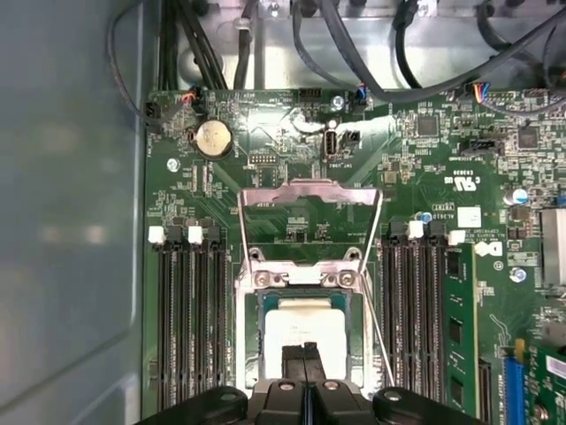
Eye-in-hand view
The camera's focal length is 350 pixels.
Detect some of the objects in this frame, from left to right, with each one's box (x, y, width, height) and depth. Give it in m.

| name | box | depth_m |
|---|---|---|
| black cable | [106, 0, 78, 126] | 0.162 |
| green motherboard | [142, 89, 424, 336] | 0.180 |
| black RAM slot | [157, 249, 15, 162] | 0.192 |
| black cable | [157, 0, 13, 90] | 0.220 |
| black cable | [164, 0, 14, 90] | 0.220 |
| black RAM slot | [175, 251, 16, 151] | 0.193 |
| black cable | [177, 3, 41, 86] | 0.214 |
| black cable | [179, 0, 48, 89] | 0.215 |
| black RAM slot | [192, 251, 17, 144] | 0.194 |
| black RAM slot | [210, 251, 16, 135] | 0.194 |
| black cable | [233, 0, 24, 89] | 0.220 |
| metal CPU socket bracket | [235, 179, 159, 210] | 0.192 |
| black cable | [318, 0, 248, 103] | 0.150 |
| black cable | [393, 0, 29, 89] | 0.208 |
| black cable | [477, 0, 66, 80] | 0.191 |
| blue connector slot | [504, 358, 22, 67] | 0.186 |

